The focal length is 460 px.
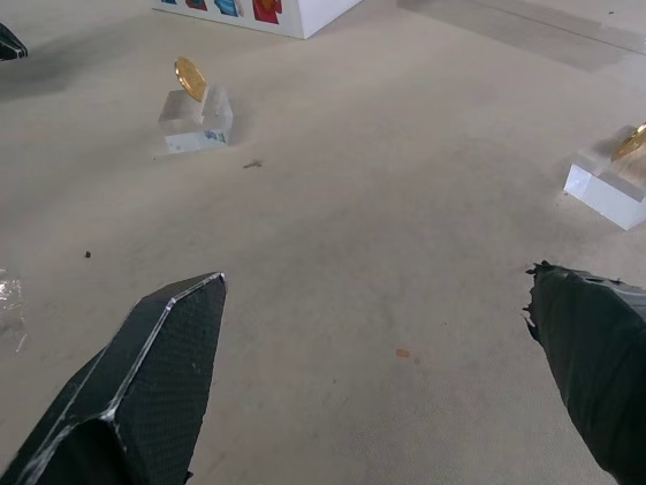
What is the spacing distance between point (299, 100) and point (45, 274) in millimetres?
149

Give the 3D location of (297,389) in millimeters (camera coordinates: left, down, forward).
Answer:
(8, 44, 136)

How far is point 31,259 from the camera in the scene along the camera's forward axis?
193 millimetres

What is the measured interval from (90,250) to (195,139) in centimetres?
7.6

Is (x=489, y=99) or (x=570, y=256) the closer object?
(x=570, y=256)

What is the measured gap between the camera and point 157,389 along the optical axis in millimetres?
68

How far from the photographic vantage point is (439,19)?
299 mm

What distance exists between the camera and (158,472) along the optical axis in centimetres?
6.5

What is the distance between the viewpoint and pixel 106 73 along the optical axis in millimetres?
309

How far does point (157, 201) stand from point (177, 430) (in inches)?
6.04

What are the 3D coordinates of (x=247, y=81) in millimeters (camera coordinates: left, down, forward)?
(45, -96, 273)

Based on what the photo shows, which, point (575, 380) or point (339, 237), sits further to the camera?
point (339, 237)

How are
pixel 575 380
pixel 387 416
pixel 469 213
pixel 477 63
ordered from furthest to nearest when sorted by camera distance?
pixel 477 63
pixel 469 213
pixel 387 416
pixel 575 380

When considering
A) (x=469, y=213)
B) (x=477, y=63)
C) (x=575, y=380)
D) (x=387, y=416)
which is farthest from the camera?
(x=477, y=63)

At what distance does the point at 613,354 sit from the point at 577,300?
0.013 meters

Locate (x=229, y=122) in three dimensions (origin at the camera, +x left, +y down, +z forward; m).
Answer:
(0.048, -0.062, 0.237)

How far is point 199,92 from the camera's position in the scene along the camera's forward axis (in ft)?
0.783

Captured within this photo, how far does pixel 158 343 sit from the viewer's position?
0.228 feet

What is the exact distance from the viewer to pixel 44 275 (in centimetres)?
18.5

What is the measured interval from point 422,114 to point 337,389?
0.490ft

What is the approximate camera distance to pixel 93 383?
0.062 meters

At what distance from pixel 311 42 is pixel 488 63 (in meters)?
0.115

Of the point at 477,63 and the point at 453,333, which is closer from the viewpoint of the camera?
the point at 453,333
